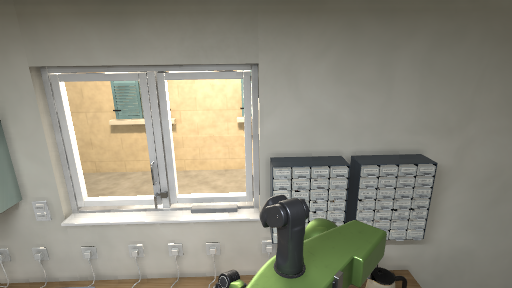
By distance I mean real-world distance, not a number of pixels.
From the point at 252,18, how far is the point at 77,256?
1.655 meters

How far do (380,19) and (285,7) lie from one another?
45.6cm

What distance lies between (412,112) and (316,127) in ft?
1.659

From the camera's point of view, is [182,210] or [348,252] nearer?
[348,252]

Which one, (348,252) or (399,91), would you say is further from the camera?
(399,91)

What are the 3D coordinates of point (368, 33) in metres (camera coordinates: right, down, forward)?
(0.540, -0.530, 1.358)

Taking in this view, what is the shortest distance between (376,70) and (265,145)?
67.1 cm

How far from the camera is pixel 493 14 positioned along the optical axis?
4.432 ft

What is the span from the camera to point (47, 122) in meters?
1.471

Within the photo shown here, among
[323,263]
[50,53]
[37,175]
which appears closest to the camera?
[323,263]

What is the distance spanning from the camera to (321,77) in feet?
4.627

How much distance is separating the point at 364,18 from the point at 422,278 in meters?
1.608

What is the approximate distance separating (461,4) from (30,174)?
232.7cm

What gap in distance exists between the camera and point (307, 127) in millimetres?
1482

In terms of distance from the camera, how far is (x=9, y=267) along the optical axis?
1670 mm

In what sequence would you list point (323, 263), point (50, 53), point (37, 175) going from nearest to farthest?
point (323, 263) → point (50, 53) → point (37, 175)

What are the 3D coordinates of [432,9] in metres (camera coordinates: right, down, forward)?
(0.833, -0.635, 1.336)

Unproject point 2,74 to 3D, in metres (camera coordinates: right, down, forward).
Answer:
(-1.217, -0.334, 1.358)

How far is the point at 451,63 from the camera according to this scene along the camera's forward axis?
4.629 ft

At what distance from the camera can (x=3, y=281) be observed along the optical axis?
1697 mm

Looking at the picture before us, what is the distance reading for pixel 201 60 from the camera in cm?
136.9

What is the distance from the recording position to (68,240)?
1.631 metres

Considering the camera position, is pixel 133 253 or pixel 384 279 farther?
pixel 133 253
